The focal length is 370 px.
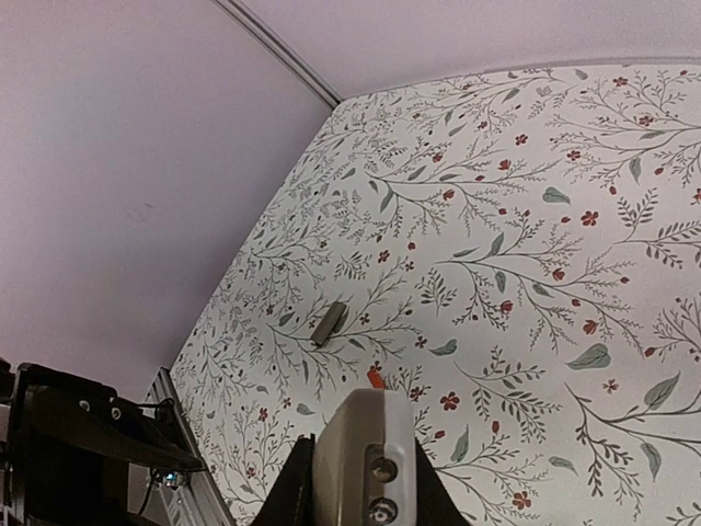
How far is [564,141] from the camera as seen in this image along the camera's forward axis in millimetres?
337

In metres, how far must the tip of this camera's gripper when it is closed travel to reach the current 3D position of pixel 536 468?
0.202

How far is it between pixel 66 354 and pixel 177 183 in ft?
1.409

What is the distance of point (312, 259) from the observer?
0.538 meters

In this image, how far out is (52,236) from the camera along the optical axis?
549mm

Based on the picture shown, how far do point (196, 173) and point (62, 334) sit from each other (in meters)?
0.437

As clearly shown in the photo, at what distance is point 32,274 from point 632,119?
0.945 m

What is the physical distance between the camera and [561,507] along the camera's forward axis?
0.188 meters

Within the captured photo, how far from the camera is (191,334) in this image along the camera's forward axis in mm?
707

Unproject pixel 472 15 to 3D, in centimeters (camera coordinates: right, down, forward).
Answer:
(17.0, -34.7, 43.1)

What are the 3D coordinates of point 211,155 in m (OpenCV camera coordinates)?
(-0.289, -0.221, 0.715)

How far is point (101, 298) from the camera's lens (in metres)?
0.630

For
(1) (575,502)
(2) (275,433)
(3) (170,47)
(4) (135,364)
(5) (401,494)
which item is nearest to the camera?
(5) (401,494)

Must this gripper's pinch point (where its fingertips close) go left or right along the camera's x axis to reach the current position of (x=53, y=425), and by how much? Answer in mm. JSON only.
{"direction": "left", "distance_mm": 129}

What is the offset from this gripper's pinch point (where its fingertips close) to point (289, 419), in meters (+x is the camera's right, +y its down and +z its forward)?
(-0.073, 0.129, 0.311)

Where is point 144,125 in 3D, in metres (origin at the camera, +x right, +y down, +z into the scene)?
(-0.404, -0.266, 0.618)

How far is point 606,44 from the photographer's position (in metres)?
0.335

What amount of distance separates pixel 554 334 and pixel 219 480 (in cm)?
44.6

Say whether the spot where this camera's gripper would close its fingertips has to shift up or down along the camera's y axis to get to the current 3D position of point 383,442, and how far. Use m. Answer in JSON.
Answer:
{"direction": "up", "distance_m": 0.018}

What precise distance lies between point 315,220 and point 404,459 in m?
0.539

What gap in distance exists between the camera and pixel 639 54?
308mm

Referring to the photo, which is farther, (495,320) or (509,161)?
(509,161)

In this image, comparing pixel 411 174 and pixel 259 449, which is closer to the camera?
pixel 259 449

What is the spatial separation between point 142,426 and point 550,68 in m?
0.554

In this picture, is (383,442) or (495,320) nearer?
(383,442)

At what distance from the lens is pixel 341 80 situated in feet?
2.506

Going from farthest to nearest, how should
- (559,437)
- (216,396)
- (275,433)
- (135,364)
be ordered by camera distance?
(135,364), (216,396), (275,433), (559,437)
